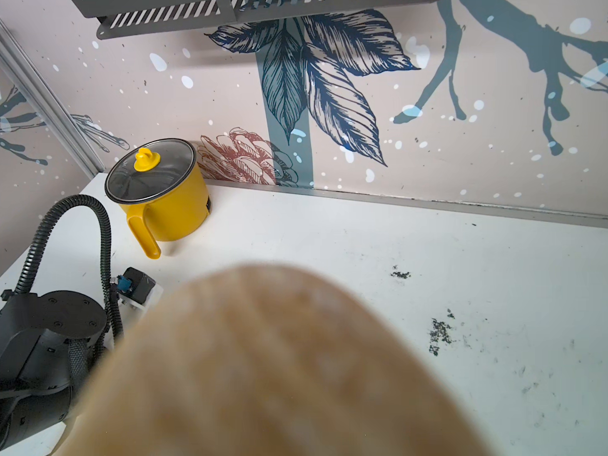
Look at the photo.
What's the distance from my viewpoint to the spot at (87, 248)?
541 millimeters
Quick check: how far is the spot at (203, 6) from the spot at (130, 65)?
323 millimeters
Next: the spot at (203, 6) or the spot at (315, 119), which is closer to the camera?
the spot at (203, 6)
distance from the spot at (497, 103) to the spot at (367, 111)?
176 millimeters
